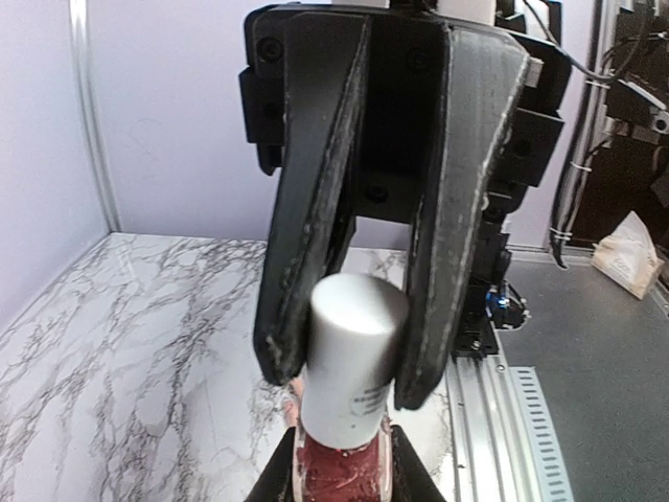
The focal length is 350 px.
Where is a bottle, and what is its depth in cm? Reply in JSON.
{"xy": [342, 452], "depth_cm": 6.2}
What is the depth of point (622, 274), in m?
0.55
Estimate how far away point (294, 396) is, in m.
0.38
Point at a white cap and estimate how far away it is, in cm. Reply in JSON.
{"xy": [359, 311], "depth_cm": 5.0}
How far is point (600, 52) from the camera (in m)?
0.44
